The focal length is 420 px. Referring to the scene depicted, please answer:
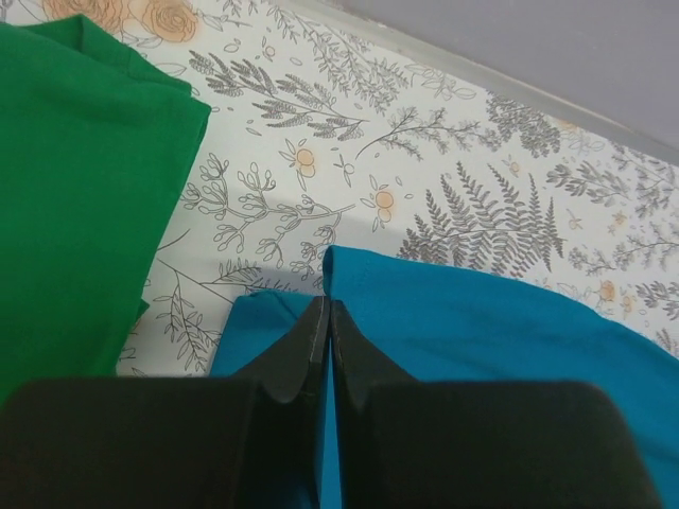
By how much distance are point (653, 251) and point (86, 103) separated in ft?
1.50

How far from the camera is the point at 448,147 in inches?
11.63

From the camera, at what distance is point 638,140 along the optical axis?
0.40 m

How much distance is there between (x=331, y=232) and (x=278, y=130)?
0.07m

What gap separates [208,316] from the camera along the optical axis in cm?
21.5

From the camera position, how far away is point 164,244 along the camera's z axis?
0.21 m

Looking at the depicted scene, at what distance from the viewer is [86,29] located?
191 mm

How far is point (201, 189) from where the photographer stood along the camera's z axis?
22.1 centimetres

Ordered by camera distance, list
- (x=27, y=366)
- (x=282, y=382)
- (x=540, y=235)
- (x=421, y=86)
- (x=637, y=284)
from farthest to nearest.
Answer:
(x=637, y=284)
(x=540, y=235)
(x=421, y=86)
(x=27, y=366)
(x=282, y=382)

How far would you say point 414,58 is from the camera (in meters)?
0.30

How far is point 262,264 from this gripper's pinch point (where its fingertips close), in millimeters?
89

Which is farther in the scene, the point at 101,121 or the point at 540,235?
the point at 540,235

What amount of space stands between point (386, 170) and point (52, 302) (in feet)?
0.65

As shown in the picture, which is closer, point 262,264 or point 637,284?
point 262,264

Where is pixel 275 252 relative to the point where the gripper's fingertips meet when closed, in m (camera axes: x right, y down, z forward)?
(-0.030, -0.021, 0.084)

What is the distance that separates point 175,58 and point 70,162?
0.09m

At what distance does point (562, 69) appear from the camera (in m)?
0.34

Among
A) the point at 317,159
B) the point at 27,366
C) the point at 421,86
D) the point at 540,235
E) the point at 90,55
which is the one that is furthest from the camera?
the point at 540,235

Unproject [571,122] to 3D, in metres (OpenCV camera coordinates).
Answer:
(0.211, -0.119, 0.361)

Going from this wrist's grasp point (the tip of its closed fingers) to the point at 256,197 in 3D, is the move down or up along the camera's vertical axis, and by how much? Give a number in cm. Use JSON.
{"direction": "up", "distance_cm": 5.2}

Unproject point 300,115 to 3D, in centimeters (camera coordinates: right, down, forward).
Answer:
(-1.8, -8.7, 25.1)

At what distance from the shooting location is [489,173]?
30.9 cm

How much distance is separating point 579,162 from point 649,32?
0.328 ft

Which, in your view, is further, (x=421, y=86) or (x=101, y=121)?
(x=421, y=86)

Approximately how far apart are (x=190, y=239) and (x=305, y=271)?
6.5 centimetres

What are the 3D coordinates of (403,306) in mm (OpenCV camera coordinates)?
(43, 29, 248)

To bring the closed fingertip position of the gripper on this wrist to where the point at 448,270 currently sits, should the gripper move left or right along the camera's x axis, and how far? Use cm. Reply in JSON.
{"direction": "right", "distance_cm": 7.4}
